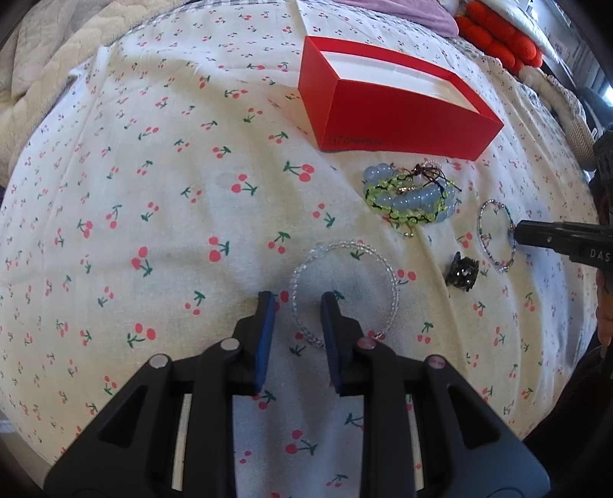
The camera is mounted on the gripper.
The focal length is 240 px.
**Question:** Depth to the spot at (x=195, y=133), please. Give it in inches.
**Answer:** 5.8 inches

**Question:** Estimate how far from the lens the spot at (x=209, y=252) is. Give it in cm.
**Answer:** 11.9 centimetres

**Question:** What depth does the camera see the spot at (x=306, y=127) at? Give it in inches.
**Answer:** 6.5 inches

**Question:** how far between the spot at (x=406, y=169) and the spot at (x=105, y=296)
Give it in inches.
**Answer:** 8.8 inches

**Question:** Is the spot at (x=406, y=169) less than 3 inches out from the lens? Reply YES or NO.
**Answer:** NO

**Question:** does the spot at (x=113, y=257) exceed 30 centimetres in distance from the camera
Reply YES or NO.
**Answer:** NO

